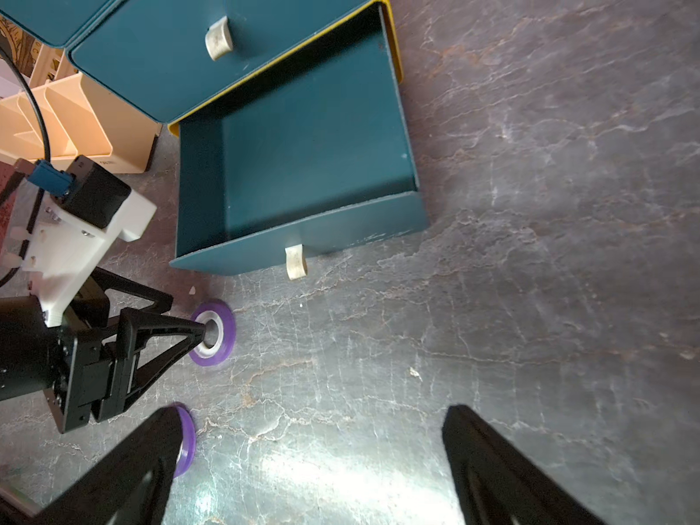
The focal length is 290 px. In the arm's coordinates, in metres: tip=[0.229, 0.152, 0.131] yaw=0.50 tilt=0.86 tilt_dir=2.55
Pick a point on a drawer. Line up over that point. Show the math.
Drawer: pixel (299, 165)
Spot straight below the gripper: (392, 384)
Gap right in the picture ≈ -0.068 m
Gap up in the picture ≈ 0.169 m
Picture right, in the arm's axes = (cos(yaw), sin(yaw)) = (cos(0.50), sin(0.50)) = (0.878, 0.479)
Picture up, in the arm's axes = (-sin(yaw), cos(yaw)) = (-0.479, 0.878)
Move = gap right × picture right + gap up × picture up = -0.068 × (0.878, 0.479) + 0.169 × (-0.479, 0.878) = (-0.141, 0.116) m
New position = tip + move = (0.229, 0.152) + (-0.141, 0.116) = (0.088, 0.268) m
Distance to move = √((-0.141)² + 0.116²) = 0.183 m
Lined up before moving (within 0.02 m)? 0.183 ≥ 0.02, so no
